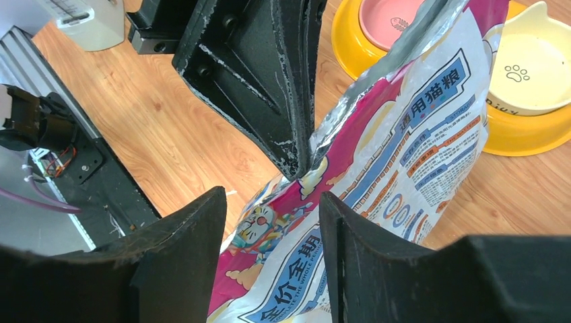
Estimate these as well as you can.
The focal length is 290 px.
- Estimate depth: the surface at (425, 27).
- 13.5 cm
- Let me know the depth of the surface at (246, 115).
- 15.3 cm
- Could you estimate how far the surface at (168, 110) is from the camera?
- 51.5 cm
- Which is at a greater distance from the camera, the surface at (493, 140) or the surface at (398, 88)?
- the surface at (493, 140)
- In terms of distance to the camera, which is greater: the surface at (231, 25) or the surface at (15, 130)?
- the surface at (15, 130)
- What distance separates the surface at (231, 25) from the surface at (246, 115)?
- 4.4 cm
